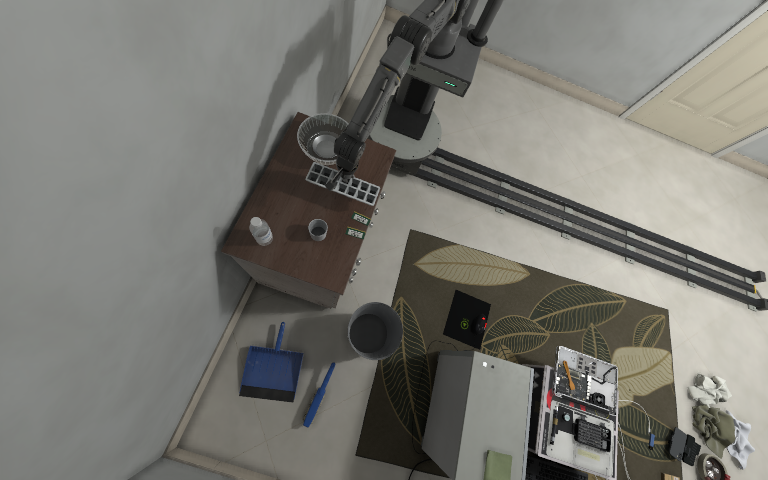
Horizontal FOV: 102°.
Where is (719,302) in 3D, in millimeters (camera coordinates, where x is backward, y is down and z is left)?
(-2052, 413, -2218)

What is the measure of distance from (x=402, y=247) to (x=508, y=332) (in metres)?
0.750

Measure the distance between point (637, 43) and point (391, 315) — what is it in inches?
92.09

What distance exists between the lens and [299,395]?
56.57 inches

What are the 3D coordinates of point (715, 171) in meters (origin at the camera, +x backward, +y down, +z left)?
(-2.464, -0.544, -2.632)

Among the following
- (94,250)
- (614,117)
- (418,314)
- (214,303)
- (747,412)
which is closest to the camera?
(94,250)

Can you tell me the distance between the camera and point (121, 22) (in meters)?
0.454

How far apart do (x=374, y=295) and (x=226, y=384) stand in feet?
2.594

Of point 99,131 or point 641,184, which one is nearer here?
point 99,131

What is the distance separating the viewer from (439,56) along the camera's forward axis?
1187mm

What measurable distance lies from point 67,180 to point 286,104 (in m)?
0.815

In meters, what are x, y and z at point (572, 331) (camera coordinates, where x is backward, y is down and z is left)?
(-1.789, 0.527, -1.087)

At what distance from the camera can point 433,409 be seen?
145.5 cm

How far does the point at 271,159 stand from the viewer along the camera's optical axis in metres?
1.140

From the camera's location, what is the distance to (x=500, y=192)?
1.985m

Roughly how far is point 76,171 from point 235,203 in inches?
22.35

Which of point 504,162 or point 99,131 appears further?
point 504,162

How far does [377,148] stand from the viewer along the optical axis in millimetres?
1239

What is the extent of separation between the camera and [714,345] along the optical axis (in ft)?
6.353

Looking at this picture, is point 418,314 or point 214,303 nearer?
point 214,303

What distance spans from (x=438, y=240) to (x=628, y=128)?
1.932 m

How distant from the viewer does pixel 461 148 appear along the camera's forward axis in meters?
2.076

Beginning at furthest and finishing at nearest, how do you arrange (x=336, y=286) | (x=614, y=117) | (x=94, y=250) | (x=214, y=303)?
(x=614, y=117), (x=214, y=303), (x=336, y=286), (x=94, y=250)
